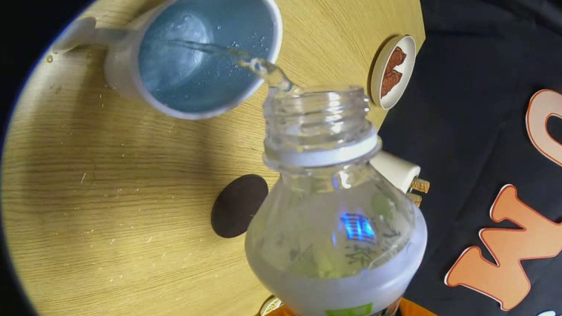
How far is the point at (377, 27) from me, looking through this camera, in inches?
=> Depth: 16.3in.
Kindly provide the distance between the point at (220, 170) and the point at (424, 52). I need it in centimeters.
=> Approximately 75.6cm.
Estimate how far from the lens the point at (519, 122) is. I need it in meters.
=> I'd say 0.428m.
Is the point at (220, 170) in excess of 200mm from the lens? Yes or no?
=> yes
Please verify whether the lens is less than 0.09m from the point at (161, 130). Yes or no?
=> no
